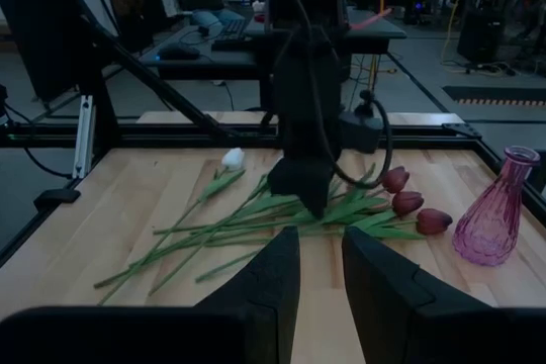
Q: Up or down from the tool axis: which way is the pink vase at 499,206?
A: You'd move down.
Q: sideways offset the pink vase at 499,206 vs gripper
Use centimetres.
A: That's 23 cm to the right.
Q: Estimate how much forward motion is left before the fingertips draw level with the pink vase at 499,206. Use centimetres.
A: About 25 cm.
